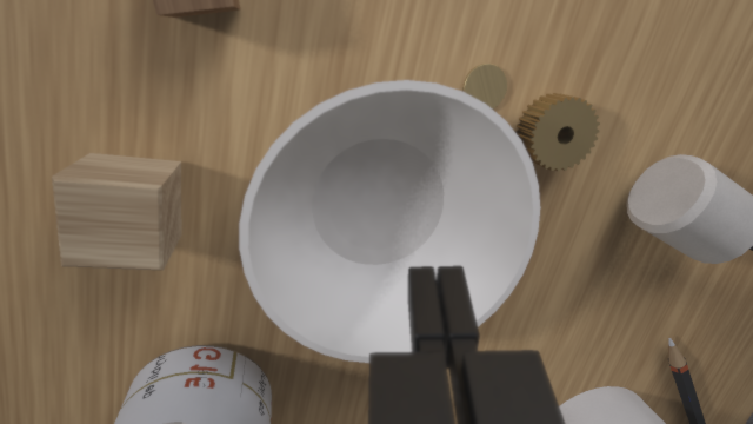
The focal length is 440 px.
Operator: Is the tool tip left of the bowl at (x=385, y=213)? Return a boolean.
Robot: false
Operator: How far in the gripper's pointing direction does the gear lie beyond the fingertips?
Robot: 83 millimetres
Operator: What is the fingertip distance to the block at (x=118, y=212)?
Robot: 107 millimetres
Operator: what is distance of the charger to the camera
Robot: 186 millimetres
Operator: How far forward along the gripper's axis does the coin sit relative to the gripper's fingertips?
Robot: 93 millimetres
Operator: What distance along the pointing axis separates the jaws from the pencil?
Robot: 74 millimetres
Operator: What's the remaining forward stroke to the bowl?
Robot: 71 millimetres
